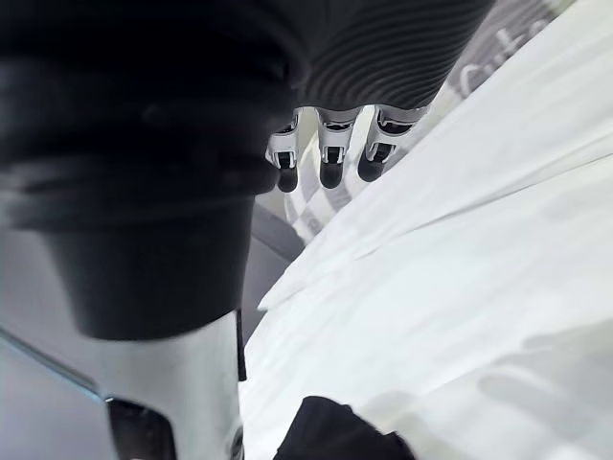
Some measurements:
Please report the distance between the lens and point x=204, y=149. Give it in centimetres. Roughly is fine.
approx. 5 centimetres
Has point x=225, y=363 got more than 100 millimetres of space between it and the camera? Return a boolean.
false
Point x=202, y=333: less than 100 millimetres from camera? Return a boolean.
true
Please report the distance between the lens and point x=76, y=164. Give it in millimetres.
approx. 45 millimetres
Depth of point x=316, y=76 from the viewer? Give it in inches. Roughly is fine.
approx. 3 inches
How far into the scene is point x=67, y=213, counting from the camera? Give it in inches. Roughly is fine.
approx. 2 inches
